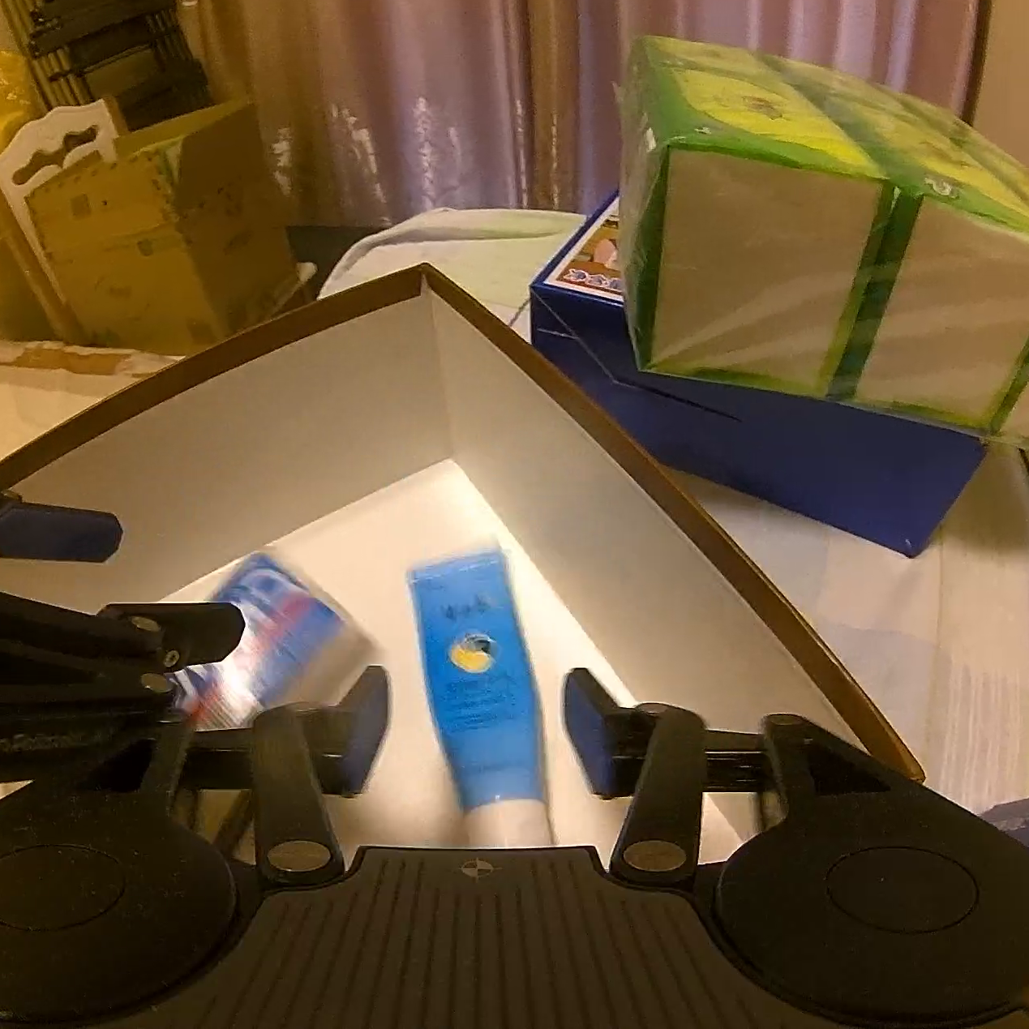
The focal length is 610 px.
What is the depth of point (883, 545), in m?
0.26
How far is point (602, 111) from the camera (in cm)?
98.3
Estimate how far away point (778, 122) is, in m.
0.16
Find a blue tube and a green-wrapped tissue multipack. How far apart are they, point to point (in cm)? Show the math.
Blue tube: at (484, 705), depth ≈ 22.4 cm
Green-wrapped tissue multipack: at (822, 233), depth ≈ 15.2 cm
Offset in the image plane ≈ 19.2 cm
Depth offset = 22.4 − 15.2 = 7.2 cm
Straight-line distance = √(offset in the image plane² + depth offset²) = √(19.2² + 7.2²) = 20.5 cm
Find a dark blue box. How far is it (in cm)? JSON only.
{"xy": [881, 478], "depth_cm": 23.3}
